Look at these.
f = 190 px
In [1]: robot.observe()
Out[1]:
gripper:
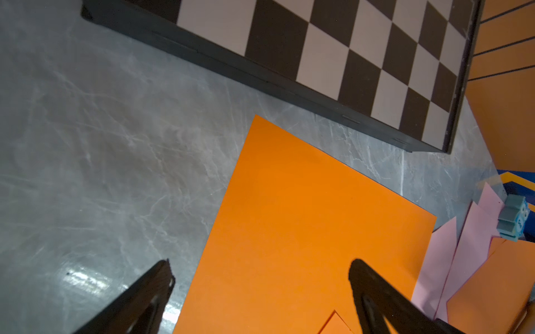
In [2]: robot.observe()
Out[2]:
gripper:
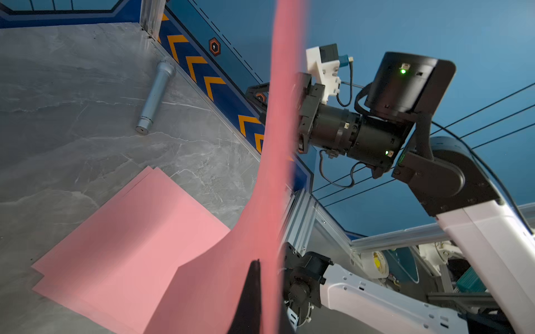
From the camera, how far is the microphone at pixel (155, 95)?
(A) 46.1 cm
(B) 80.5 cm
A
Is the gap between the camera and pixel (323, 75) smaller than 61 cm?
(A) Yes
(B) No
A
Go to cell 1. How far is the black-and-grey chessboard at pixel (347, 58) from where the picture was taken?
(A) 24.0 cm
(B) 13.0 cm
B
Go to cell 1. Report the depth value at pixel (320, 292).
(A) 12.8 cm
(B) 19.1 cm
B
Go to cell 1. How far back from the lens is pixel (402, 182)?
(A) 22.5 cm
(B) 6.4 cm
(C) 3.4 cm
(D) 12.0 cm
A
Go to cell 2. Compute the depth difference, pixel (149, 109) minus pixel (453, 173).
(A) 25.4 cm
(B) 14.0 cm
A
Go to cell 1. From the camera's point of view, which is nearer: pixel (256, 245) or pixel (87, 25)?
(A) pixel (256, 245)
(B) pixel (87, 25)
B
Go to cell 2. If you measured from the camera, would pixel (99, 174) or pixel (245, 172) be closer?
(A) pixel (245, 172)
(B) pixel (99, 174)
B
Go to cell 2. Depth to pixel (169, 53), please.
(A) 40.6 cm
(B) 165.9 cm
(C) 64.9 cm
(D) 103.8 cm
C
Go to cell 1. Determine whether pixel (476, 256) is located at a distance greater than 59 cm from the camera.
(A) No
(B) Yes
A
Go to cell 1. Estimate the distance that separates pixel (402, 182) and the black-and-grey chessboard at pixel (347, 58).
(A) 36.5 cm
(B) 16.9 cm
B
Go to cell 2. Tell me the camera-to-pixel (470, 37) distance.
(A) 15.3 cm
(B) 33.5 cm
B
